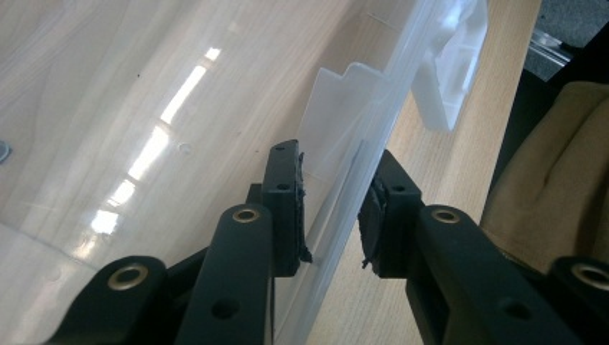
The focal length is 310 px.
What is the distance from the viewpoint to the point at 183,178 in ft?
0.547

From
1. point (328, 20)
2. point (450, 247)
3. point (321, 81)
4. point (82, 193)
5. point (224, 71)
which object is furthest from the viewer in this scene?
point (328, 20)

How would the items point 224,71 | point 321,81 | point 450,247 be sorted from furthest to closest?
point 224,71 → point 321,81 → point 450,247

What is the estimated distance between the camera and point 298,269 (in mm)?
86

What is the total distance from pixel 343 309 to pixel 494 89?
17.7 centimetres

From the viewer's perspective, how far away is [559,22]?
3.759ft

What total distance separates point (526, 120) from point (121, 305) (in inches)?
13.37

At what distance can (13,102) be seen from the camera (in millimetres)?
165

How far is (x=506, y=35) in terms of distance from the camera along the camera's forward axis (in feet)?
0.748

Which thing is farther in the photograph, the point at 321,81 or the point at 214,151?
the point at 214,151

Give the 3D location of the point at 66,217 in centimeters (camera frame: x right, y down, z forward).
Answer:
(-11.8, 2.2, 15.4)

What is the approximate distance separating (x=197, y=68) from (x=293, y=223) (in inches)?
5.52

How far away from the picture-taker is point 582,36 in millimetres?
1139

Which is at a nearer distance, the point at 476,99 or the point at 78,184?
the point at 78,184

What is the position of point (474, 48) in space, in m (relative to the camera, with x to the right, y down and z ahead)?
(0.082, -0.060, 0.149)

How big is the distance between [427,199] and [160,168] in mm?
152

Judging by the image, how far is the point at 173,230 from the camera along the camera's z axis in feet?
0.522

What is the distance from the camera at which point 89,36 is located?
7.11 inches

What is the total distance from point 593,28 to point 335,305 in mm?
1577

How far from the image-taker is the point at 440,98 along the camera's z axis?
0.118 meters

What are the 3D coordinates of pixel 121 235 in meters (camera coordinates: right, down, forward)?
(-0.092, 0.031, 0.155)

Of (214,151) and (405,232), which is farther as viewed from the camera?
(214,151)

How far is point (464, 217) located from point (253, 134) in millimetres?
128
